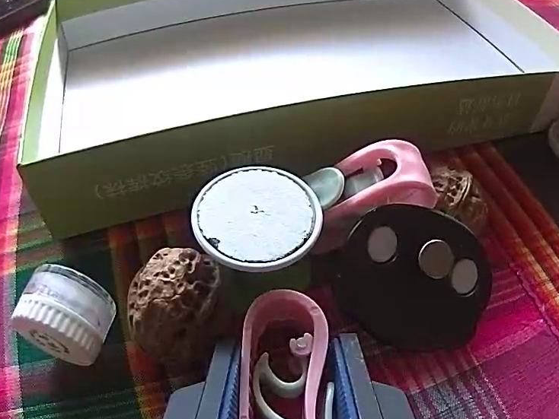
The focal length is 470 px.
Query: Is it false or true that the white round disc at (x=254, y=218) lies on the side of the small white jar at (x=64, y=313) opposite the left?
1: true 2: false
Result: 1
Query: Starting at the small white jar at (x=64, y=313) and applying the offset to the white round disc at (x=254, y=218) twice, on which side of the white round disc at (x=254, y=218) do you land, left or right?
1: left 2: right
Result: 2
